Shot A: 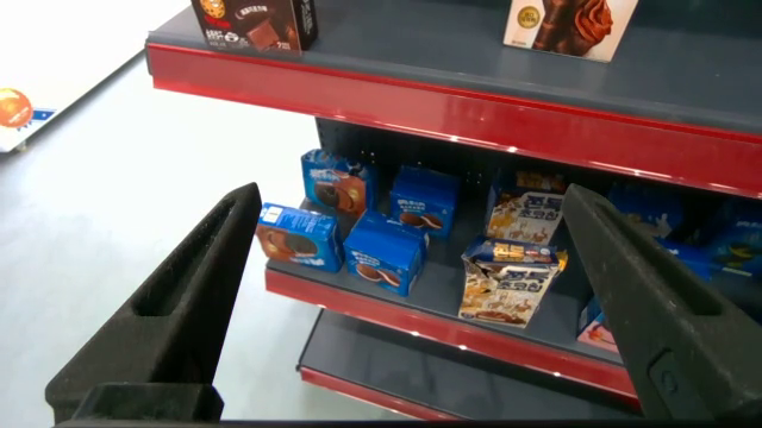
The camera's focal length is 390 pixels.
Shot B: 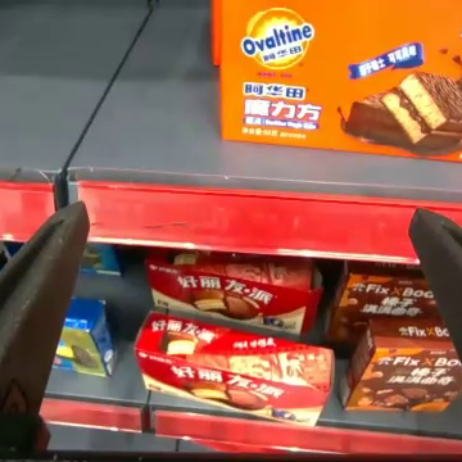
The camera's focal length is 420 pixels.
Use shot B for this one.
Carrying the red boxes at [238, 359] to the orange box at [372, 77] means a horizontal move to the right in the frame.
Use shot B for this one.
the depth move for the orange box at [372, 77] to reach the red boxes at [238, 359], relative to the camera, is farther
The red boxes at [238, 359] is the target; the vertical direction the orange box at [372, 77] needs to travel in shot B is down.
